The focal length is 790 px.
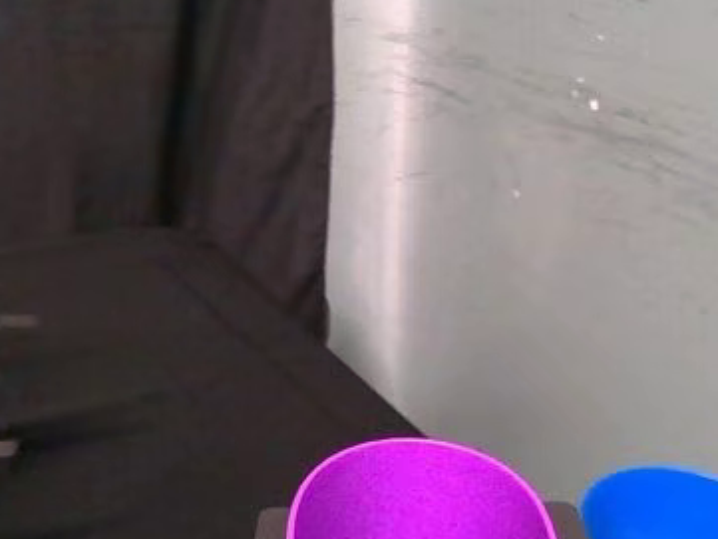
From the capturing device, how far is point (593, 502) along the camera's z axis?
0.219 metres

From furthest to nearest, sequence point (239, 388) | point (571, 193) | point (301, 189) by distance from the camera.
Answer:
point (301, 189), point (571, 193), point (239, 388)

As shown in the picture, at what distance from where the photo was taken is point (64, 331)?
0.636m

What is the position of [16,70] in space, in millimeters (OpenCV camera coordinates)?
(-324, -188, 743)

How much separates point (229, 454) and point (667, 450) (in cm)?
41.5

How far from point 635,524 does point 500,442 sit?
0.710m

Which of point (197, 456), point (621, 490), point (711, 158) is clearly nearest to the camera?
point (621, 490)

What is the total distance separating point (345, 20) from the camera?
0.959 m

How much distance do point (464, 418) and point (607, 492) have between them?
2.535 ft

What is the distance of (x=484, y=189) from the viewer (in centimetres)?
87.8

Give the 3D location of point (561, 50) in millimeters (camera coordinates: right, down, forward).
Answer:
(193, -208, 745)

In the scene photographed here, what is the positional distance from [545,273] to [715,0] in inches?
12.08

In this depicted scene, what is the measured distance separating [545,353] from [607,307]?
108 mm

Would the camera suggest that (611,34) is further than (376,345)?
No

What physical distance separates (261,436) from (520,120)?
1.485 ft

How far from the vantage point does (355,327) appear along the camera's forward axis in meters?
1.169

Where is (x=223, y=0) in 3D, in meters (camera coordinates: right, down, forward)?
(-0.146, -0.289, 0.847)

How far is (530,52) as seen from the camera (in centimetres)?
78.4

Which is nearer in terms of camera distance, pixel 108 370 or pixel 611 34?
pixel 108 370

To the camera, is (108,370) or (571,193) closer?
(108,370)

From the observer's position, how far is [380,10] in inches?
38.86

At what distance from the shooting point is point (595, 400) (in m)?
0.772

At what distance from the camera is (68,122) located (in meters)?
0.780
